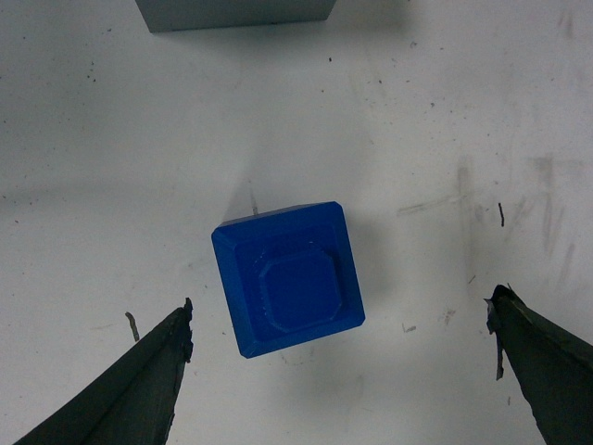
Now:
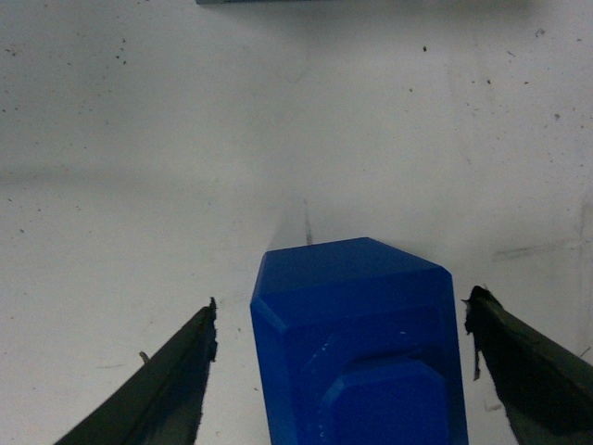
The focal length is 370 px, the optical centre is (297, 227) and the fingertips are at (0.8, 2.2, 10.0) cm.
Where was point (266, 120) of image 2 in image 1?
[213, 120]
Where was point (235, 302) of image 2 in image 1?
[201, 265]
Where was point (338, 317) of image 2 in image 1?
[268, 235]
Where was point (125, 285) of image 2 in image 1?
[109, 260]
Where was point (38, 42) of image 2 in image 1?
[20, 67]
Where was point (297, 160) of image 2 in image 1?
[241, 150]
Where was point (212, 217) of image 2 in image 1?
[177, 199]
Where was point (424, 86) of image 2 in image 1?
[332, 87]
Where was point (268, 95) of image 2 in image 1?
[213, 101]
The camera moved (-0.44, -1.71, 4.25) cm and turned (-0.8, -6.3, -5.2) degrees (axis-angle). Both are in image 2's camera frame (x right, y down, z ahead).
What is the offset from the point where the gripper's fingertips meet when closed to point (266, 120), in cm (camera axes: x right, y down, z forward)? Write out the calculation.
In image 1: (213, 120)
Lens distortion: small
Without the rotation = (213, 120) rotated by (0.8, 6.3, 5.2) degrees = (265, 111)
Parallax in y = 111 - 120 = -9 px, too small to triangulate
Estimated depth: about 14.2 cm
Right of the camera = (x - centre x) * depth / focal length = (266 - 297) * 14.2 / 370 = -1.2 cm
Down from the camera = (y - centre y) * depth / focal length = (120 - 227) * 14.2 / 370 = -4.1 cm
From the fingertips = (right, down, depth) - fingertips = (-1.2, -4.1, 14.2) - (0.8, 2.2, 10.0) = (-2.0, -6.3, 4.2) cm
If I closed now, would that point be between the fingertips? no
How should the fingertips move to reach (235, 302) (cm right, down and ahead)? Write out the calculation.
In image 1: (201, 265)
Lens distortion: small
Without the rotation = (201, 265) rotated by (0.8, 6.3, 5.2) degrees = (241, 252)
Parallax in y = 252 - 302 = -50 px
Pixels from centre = 252 - 227 = 25 px
Depth = (focal length * move down - pixels from centre * move ahead) / parallax = (370 * (-1.71) - 25 * 4.25) / (-50) = (-632.7 - 106.25) / (-50) = -738.95 / (-50) = 14.8 cm
Right of the camera = (x - centre x) * depth / focal length = (235 - 297) * 14.8 / 370 = -2.5 cm
Down from the camera = (y - centre y) * depth / focal length = (302 - 227) * 14.8 / 370 = 3.0 cm
From the fingertips = (right, down, depth) - fingertips = (-2.5, 3.0, 14.8) - (0.8, 2.2, 10.0) = (-3.3, 0.8, 4.8) cm
If I closed now, would that point be between the fingertips? no
